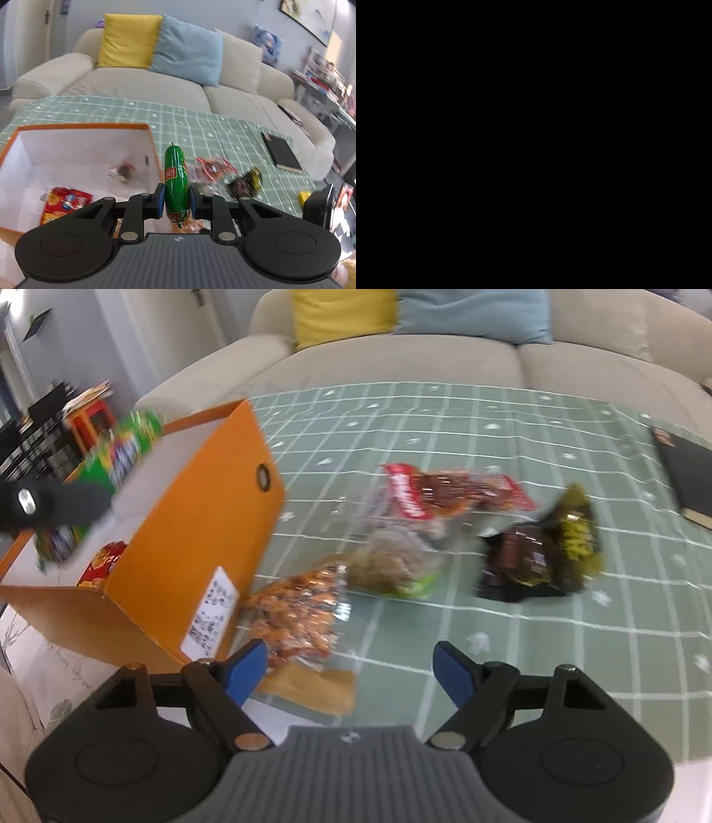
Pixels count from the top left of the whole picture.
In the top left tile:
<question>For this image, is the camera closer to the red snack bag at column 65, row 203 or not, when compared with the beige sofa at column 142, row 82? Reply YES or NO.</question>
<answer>YES</answer>
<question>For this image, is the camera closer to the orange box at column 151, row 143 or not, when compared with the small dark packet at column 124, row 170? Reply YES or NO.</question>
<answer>YES</answer>
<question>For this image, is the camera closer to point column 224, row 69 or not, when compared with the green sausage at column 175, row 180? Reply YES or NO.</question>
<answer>NO</answer>
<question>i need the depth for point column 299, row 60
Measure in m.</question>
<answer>Point column 299, row 60 sits about 1.198 m away.</answer>
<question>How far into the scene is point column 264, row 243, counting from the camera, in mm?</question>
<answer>50 mm, roughly.</answer>
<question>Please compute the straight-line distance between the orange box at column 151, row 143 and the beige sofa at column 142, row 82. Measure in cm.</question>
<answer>I get 59.4 cm.</answer>
